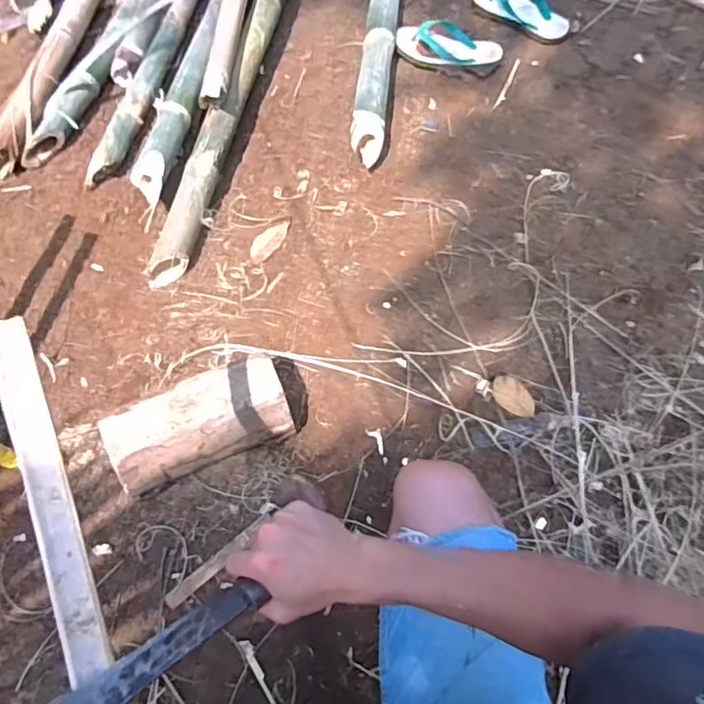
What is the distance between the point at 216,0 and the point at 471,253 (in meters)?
0.78

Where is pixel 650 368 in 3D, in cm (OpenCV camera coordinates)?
(52.6, 3.4, 102.8)

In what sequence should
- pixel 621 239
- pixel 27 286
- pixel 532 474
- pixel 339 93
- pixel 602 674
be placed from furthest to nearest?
pixel 339 93
pixel 621 239
pixel 27 286
pixel 532 474
pixel 602 674

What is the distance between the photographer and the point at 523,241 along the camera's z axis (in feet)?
3.74

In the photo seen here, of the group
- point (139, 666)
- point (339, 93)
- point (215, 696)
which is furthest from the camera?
point (339, 93)

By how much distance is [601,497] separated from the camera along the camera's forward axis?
91.5 cm

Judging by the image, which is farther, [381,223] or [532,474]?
[381,223]

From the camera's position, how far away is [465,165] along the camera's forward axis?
122.8cm

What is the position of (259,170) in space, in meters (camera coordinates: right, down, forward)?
(-0.200, -0.383, 1.216)

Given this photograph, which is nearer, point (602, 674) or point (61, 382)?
point (602, 674)

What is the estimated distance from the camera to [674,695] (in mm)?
282

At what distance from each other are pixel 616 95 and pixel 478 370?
778mm

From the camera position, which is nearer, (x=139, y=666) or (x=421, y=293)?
(x=139, y=666)

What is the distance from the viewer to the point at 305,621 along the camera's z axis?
0.82 meters

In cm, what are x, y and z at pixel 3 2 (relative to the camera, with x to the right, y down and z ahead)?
(-82.1, -81.5, 133.5)

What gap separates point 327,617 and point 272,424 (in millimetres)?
307

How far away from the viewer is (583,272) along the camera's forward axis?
3.680 ft

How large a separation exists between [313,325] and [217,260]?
24.0 cm

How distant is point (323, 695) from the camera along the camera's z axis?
770 mm

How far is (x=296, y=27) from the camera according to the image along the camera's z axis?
140.4cm

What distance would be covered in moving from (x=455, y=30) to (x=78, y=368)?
1.15 meters

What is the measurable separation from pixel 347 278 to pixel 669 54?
0.97m

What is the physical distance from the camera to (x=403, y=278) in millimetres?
1088
